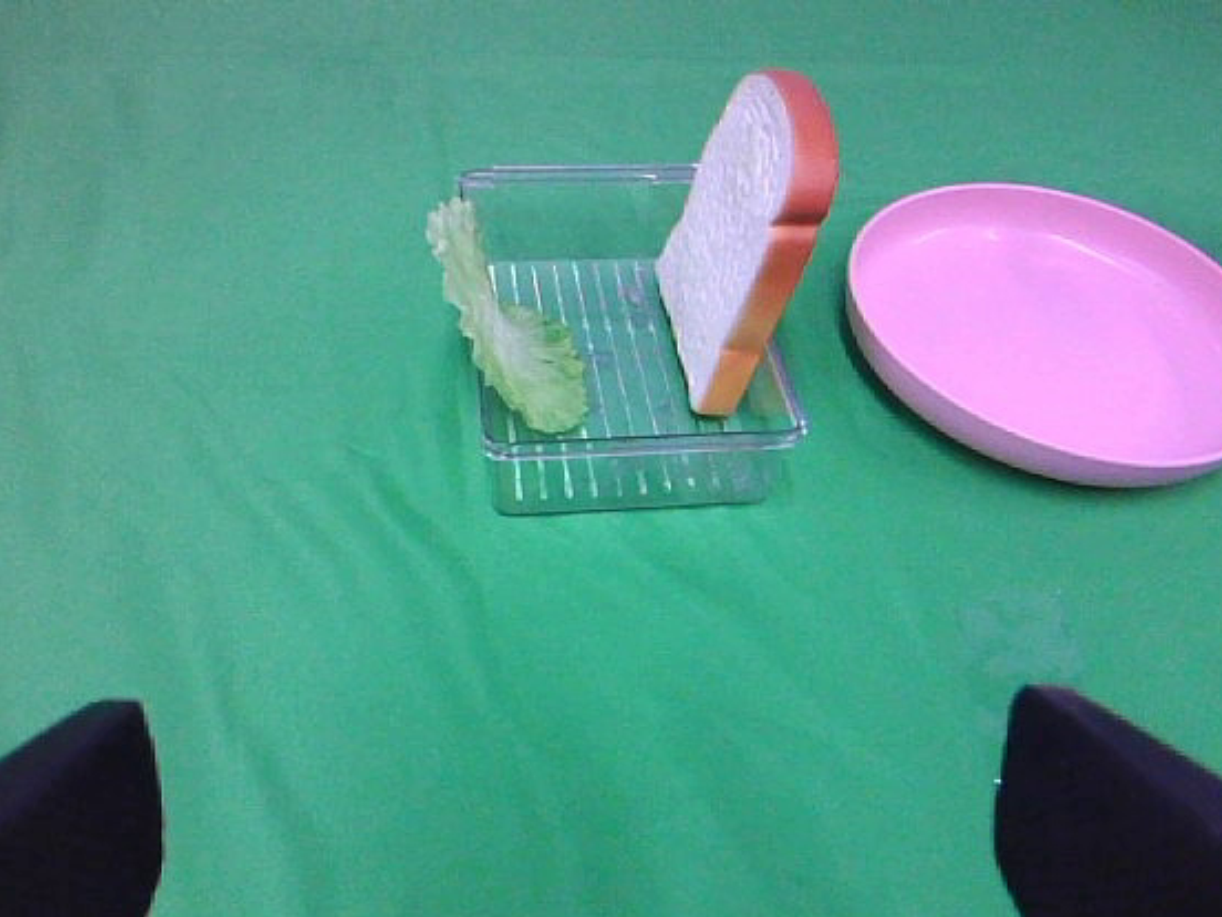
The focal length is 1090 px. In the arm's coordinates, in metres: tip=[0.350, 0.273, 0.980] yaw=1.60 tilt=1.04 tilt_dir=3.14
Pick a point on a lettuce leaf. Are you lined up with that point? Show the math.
Lettuce leaf: pixel (525, 355)
Where the gripper would land if lowered straight down: below the picture
Offset right in the picture ≈ -0.006 m
Offset up in the picture ≈ 0.312 m
Picture right, in the arm's axes = (cos(yaw), sin(yaw)) = (cos(1.60), sin(1.60)) = (-0.029, 1.000)
Picture up, in the arm's axes = (-sin(yaw), cos(yaw)) = (-1.000, -0.029)
Move = offset right · picture right + offset up · picture up = -0.006 · (-0.029, 1.000) + 0.312 · (-1.000, -0.029) = (-0.312, -0.015) m
New position = tip + move = (0.350, 0.273) + (-0.312, -0.015) = (0.038, 0.258) m
Distance to move = √((-0.312)² + (-0.015)²) = 0.312 m
Lined up (within 0.02 m)? 0.312 ≥ 0.02, so no
